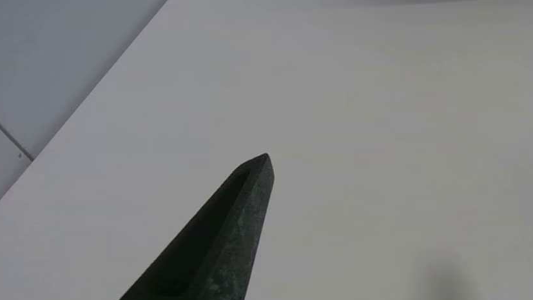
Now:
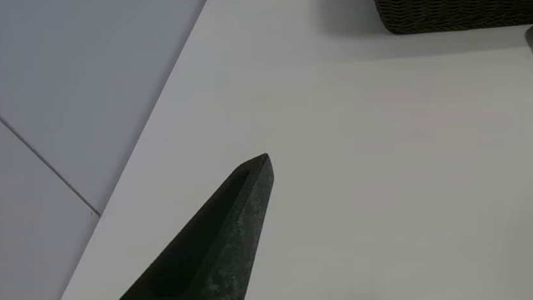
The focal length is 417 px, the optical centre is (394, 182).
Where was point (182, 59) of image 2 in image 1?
[168, 8]
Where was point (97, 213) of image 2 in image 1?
[29, 156]
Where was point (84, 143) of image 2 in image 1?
[19, 68]
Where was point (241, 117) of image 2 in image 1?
[226, 61]
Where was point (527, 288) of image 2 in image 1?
out of view
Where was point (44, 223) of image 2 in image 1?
out of view
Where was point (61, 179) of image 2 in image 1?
out of view
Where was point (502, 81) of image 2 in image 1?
out of view
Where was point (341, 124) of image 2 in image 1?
[346, 67]
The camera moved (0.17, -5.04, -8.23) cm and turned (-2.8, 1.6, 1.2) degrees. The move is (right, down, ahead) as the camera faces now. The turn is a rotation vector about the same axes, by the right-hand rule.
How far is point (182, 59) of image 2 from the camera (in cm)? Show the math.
Same point in image 1: (168, 8)
Lens distortion: small
Corrected for the turn = (168, 8) rotated by (2.8, -1.6, -1.2) degrees = (144, -14)
Shift in y = -14 - 59 = -73 px
Pixels from centre = -14 - 182 = -196 px
Depth = (focal length * move down - pixels from centre * move ahead) / shift = (417 * (-5.04) - (-196) * (-8.23)) / (-73) = (-2101.68 - 1613.08) / (-73) = -3714.76 / (-73) = 50.9 cm
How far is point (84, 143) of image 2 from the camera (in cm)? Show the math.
Same point in image 1: (19, 68)
Lens distortion: too large to triangulate
Estimated depth ≈ 34.3 cm
